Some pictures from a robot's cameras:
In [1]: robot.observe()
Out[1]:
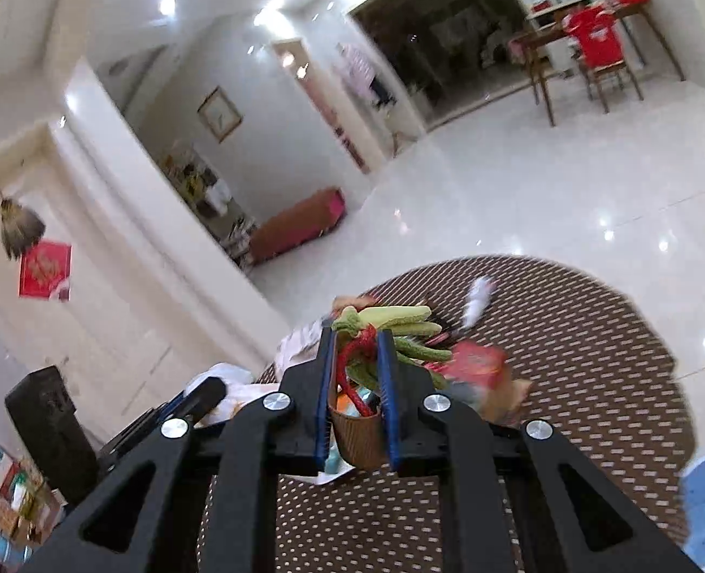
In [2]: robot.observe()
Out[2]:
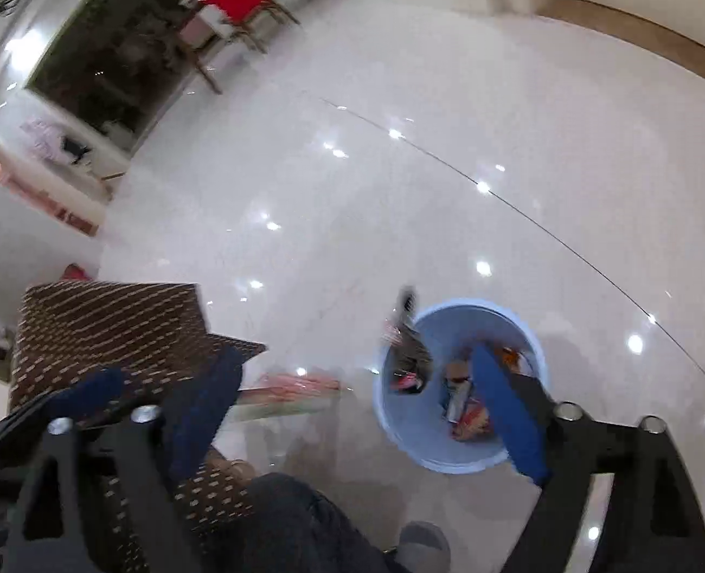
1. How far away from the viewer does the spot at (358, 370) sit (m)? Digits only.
0.80
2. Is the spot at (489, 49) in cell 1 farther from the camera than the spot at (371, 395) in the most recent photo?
yes
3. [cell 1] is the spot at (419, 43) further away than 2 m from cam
yes
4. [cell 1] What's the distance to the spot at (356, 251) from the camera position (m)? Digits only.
2.50
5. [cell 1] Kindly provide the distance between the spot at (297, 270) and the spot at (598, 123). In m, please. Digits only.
2.75
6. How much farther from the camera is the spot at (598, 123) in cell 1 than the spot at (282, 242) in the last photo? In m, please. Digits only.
0.59
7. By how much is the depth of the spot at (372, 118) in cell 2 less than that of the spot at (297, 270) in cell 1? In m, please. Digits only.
1.86
